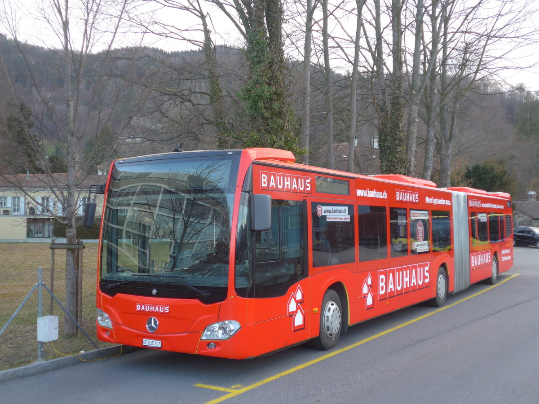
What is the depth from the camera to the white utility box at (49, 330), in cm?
656.6
